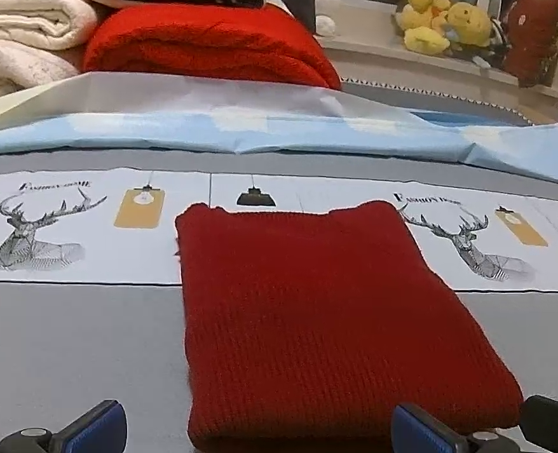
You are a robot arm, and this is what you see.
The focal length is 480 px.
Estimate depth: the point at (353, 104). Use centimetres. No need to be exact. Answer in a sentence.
The depth is 109 cm.
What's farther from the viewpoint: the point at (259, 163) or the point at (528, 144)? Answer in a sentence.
The point at (528, 144) is farther.
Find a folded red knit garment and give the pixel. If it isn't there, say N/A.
(326, 320)
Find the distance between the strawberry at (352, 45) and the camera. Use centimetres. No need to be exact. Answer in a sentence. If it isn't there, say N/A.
N/A
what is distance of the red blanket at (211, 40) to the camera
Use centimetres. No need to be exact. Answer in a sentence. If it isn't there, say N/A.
The depth is 95 cm.
